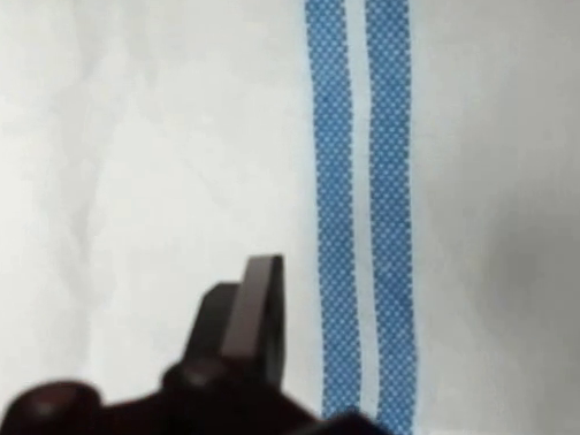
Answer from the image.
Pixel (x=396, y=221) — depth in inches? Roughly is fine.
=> 8
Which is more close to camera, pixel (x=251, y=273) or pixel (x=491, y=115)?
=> pixel (x=251, y=273)
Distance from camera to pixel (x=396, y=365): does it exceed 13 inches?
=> no
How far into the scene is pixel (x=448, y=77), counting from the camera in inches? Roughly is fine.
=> 8
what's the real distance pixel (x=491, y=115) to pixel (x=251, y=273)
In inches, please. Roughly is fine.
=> 3
